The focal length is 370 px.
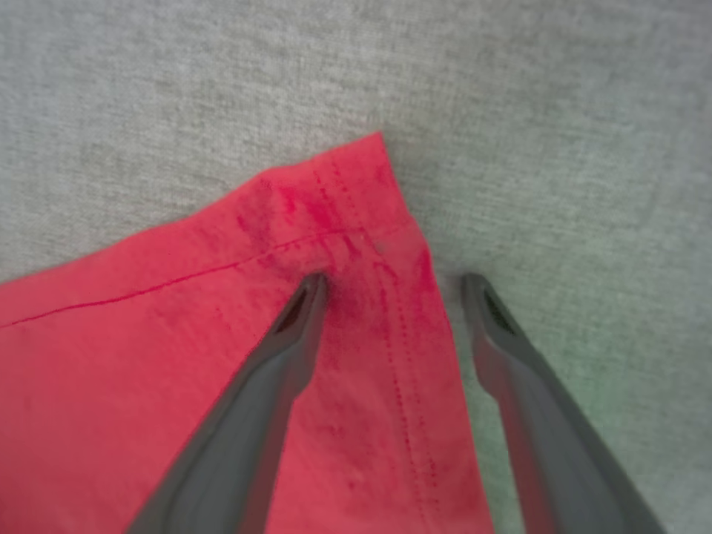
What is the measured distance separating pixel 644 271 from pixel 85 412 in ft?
0.557

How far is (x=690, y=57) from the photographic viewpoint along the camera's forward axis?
0.056 metres

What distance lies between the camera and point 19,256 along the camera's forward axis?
3.96 inches

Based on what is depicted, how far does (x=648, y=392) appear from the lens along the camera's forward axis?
75 mm

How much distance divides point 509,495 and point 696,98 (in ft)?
0.335

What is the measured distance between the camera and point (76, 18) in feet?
0.255

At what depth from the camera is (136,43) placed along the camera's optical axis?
7.6 centimetres

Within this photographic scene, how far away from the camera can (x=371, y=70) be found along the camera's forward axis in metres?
0.068

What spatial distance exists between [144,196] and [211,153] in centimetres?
2.0

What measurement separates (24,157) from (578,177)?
12.5 centimetres

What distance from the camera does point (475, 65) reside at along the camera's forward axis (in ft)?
0.210

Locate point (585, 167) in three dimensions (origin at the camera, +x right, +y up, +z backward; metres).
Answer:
(0.044, 0.019, -0.065)

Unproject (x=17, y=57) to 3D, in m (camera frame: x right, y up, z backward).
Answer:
(-0.076, 0.047, -0.083)

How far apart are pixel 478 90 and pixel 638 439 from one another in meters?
0.088

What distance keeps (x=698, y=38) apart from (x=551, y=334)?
2.40 inches

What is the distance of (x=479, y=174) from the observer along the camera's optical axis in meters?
0.069

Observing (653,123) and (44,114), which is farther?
(44,114)

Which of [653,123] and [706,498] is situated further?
[706,498]

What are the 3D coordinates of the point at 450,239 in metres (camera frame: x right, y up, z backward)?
(0.020, 0.006, -0.074)

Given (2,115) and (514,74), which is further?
(2,115)

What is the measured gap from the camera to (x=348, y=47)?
0.068 meters
